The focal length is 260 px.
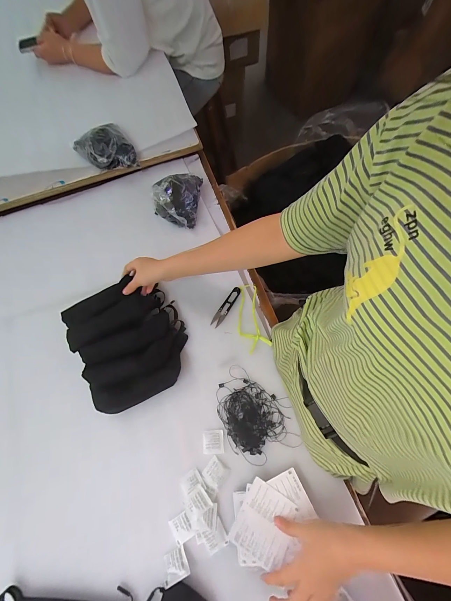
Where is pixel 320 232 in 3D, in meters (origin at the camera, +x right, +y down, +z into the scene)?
(0.119, -0.085, 0.319)

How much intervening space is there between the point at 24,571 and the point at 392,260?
739 millimetres

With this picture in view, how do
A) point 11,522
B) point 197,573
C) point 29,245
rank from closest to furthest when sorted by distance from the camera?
point 197,573
point 11,522
point 29,245

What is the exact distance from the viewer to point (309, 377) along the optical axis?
0.361 m

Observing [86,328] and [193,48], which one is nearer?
[86,328]

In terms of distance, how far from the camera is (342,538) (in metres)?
0.347

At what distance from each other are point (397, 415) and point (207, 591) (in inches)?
18.04

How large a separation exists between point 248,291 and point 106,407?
14.81 inches

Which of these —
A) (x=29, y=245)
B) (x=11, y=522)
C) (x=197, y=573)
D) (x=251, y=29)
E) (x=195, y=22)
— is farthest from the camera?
(x=251, y=29)

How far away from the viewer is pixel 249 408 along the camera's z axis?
1.675 ft

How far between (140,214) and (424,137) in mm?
680

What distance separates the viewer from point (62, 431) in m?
0.550

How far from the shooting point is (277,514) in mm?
431

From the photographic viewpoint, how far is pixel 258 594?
414mm

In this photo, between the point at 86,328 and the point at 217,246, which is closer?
the point at 217,246

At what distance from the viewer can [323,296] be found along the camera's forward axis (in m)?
0.436

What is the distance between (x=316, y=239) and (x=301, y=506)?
17.28 inches

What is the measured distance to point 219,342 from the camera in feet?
1.842

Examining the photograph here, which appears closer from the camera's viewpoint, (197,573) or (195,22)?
(197,573)

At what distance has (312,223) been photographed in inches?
12.48

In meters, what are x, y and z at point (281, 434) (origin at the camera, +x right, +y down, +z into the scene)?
(0.108, 0.256, 0.491)

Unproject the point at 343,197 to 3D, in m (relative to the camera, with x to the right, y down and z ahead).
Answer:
(0.118, -0.104, 0.258)

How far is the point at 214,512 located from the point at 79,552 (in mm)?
254
